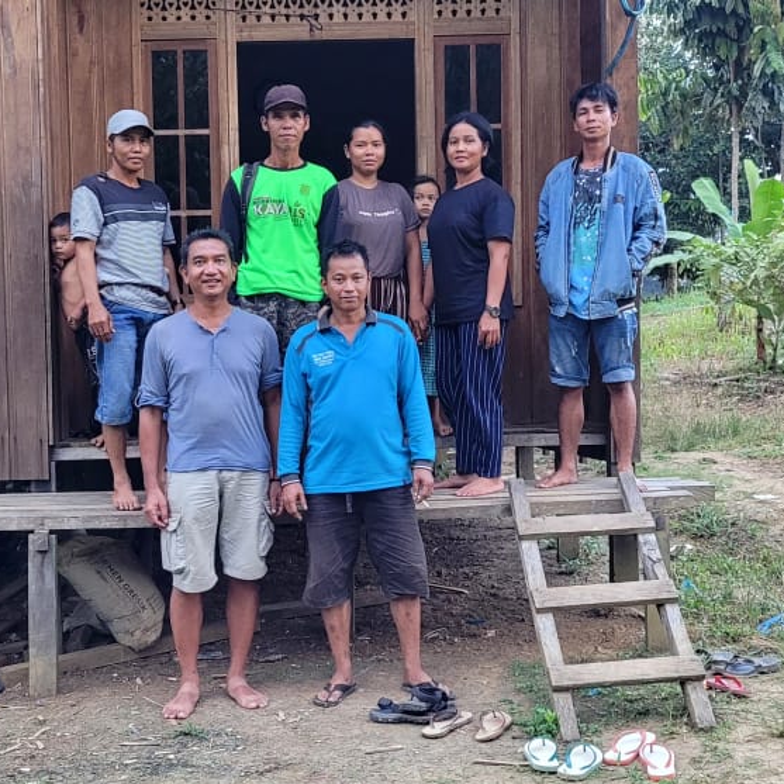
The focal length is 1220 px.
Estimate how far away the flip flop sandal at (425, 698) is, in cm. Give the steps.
Edges: (400, 702), (457, 708)
Actual size ≈ 22.6 cm
Size in the image = √((457 - 400)² + (708 - 702)²) = 57 px
Distance from the camera = focal length · actual size / size in the image = 1220 · 22.6 / 57 = 483.7 cm
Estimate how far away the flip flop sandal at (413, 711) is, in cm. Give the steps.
Edges: (369, 711), (457, 713)
Actual size ≈ 33.8 cm
Size in the image = √((457 - 369)² + (713 - 711)²) = 88 px
Distance from the camera = focal length · actual size / size in the image = 1220 · 33.8 / 88 = 468.6 cm
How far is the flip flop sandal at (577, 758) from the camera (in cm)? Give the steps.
Edges: (560, 763), (602, 763)
Actual size ≈ 14.5 cm
Size in the image = 602 - 560 = 42 px
Distance from the camera = focal length · actual size / size in the image = 1220 · 14.5 / 42 = 421.2 cm
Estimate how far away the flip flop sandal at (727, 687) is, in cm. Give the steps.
Edges: (704, 681), (750, 693)
Actual size ≈ 19.1 cm
Size in the image = √((750 - 704)² + (693 - 681)²) = 48 px
Distance from the camera = focal length · actual size / size in the image = 1220 · 19.1 / 48 = 485.5 cm
